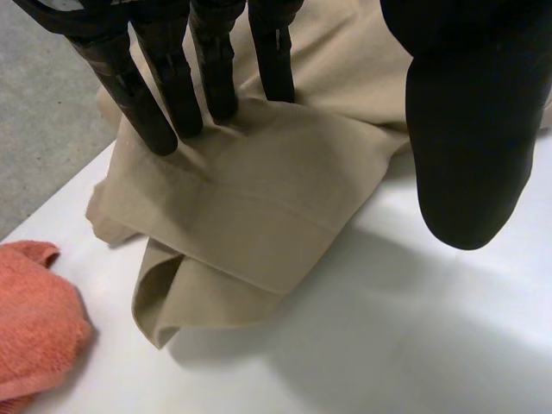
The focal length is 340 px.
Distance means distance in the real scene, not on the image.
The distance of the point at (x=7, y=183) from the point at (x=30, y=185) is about 2.7 centimetres.
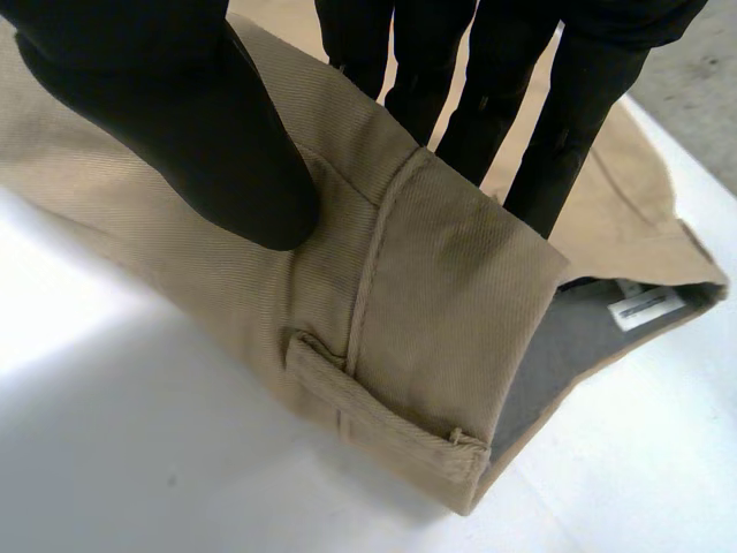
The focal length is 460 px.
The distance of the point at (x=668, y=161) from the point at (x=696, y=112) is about 9.7 centimetres.
